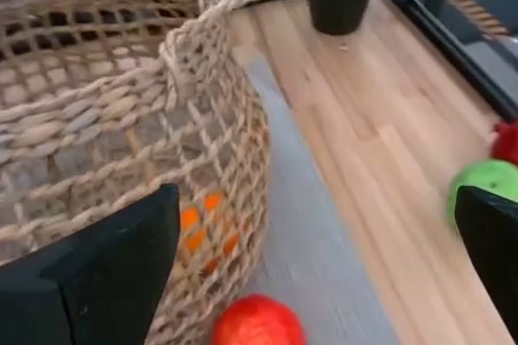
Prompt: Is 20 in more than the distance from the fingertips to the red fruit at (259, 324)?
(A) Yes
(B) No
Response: A

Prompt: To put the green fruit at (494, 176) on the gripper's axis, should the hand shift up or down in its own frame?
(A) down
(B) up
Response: A

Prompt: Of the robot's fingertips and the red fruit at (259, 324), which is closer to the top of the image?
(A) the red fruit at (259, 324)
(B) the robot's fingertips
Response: B

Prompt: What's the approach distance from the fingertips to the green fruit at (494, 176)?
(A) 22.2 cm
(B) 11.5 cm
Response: A

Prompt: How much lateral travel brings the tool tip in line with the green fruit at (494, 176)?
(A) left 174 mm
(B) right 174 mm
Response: B

